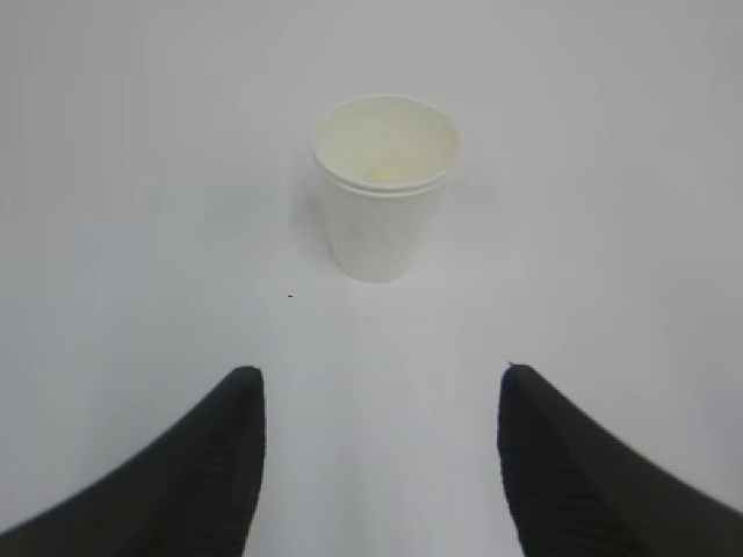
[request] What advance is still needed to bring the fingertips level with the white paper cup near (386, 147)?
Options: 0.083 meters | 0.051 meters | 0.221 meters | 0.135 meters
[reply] 0.221 meters
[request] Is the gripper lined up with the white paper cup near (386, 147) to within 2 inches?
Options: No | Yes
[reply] Yes
